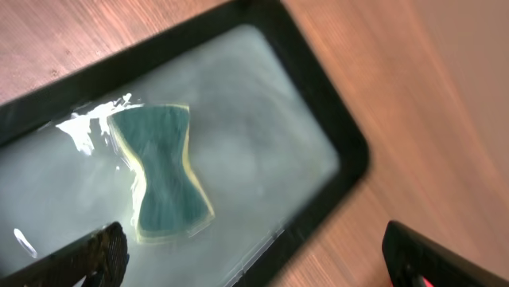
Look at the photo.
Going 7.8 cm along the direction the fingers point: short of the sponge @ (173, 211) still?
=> no
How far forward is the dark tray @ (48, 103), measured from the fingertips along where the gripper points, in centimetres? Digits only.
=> 8.1
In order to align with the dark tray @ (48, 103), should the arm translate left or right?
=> left
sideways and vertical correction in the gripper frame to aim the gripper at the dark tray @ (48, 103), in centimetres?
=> 12.6 left, 2.6 up
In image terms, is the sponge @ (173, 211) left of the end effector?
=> yes
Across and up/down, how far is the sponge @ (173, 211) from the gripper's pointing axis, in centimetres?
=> 5.2 left, 4.2 down
